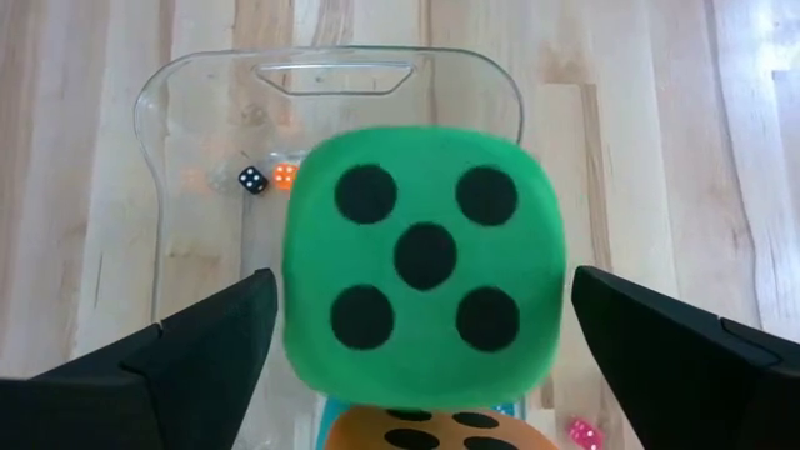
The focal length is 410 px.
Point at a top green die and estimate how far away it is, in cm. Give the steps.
Location: (423, 248)
Edge pixels: (284, 268), (564, 268)
Apparent span = 564 - 284 = 280 px
Physical span ≈ 7.5 cm
Distance = focal length × physical span / apparent span = 410 × 7.5 / 280 = 11.0 cm
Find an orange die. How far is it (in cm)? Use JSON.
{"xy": [284, 168], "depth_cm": 27.8}
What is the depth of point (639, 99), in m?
0.29
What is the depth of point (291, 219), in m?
0.11
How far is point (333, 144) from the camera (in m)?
0.11
